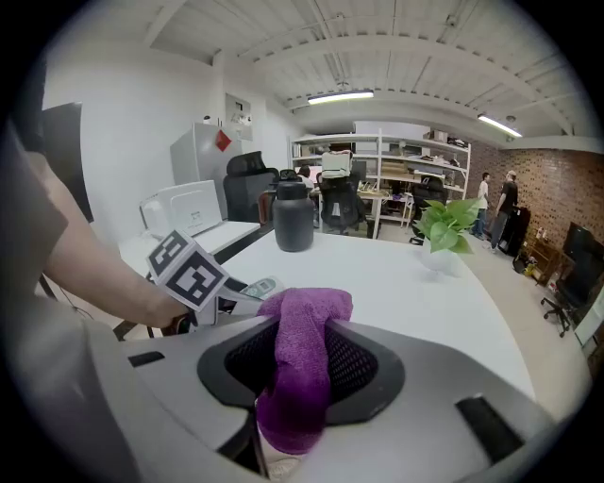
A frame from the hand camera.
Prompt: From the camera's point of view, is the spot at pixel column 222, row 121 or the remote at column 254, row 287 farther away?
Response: The spot at pixel column 222, row 121.

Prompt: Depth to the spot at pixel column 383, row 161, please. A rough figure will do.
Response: Around 243 cm.

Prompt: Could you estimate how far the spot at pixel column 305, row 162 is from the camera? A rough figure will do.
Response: Around 316 cm.

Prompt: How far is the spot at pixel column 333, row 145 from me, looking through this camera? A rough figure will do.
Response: Around 369 cm.

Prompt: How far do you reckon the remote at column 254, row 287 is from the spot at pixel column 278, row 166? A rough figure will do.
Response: Around 291 cm.

